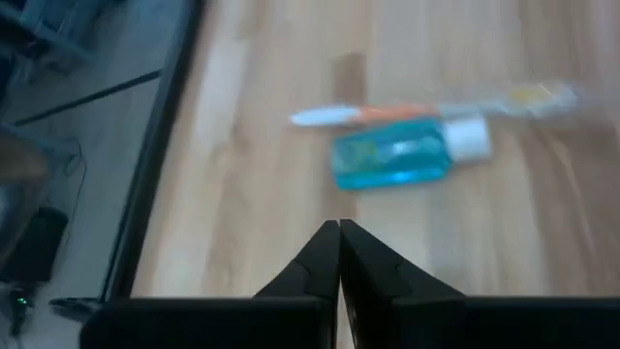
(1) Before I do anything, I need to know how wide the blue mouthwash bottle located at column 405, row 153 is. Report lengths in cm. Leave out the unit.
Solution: 3.8
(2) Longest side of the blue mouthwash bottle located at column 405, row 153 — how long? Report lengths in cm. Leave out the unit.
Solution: 9.2
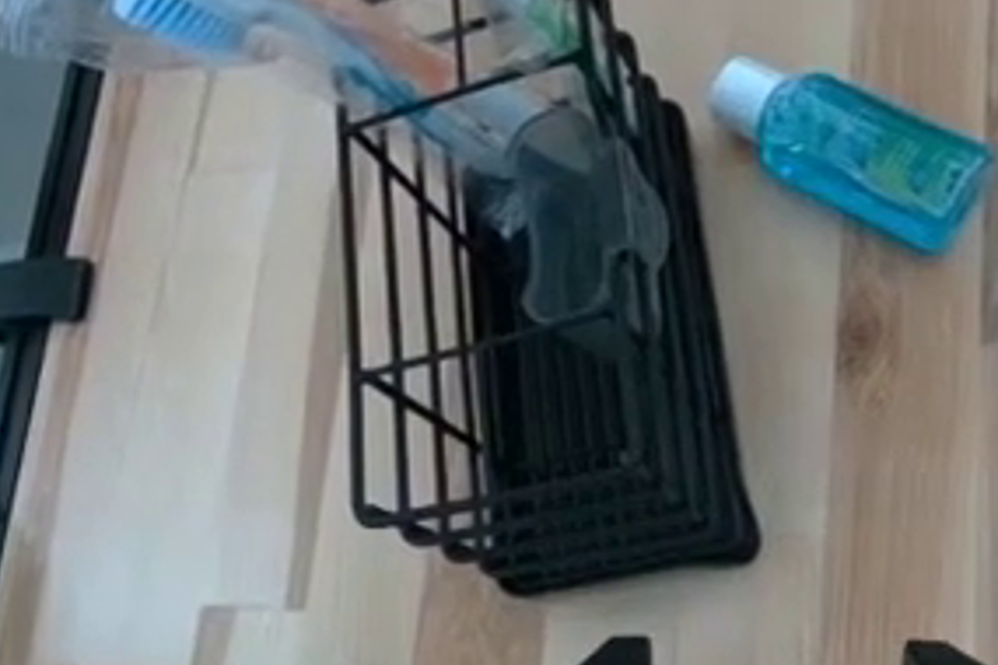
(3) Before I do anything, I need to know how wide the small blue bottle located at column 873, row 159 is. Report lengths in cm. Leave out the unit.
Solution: 3.4
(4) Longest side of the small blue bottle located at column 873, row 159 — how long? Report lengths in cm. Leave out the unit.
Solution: 9.2
